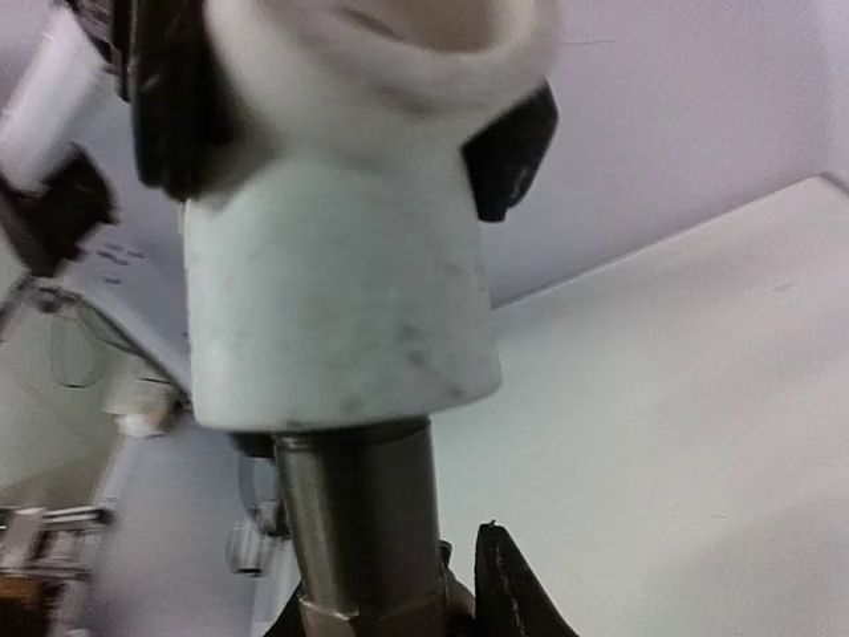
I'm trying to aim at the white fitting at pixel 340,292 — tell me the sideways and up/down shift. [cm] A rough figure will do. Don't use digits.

One centimetre to the left, then seven centimetres up.

